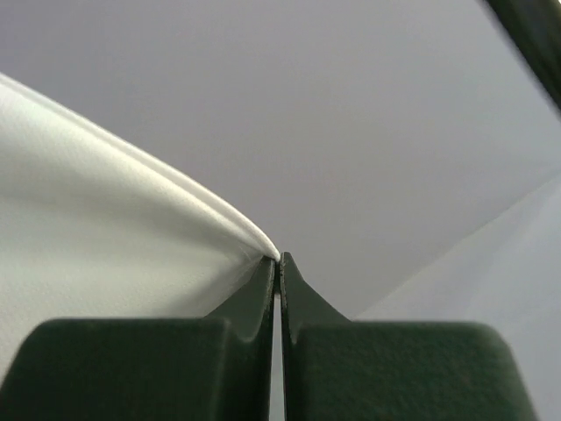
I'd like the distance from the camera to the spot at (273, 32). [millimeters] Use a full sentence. The spot at (273, 32) sits 534 millimeters from the camera.
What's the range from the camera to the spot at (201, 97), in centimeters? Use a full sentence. The estimated depth of the spot at (201, 97) from the camera is 53.9 centimeters.
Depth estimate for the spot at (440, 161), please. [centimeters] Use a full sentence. The camera sees the spot at (440, 161) at a depth of 61.1 centimeters.
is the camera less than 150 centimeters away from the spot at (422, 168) Yes
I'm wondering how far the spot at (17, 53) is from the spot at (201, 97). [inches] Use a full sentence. In the real scene, the spot at (201, 97) and the spot at (17, 53) are separated by 10.4 inches, point to point.
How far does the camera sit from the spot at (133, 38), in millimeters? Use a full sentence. The spot at (133, 38) lies at roughly 509 millimeters from the camera.
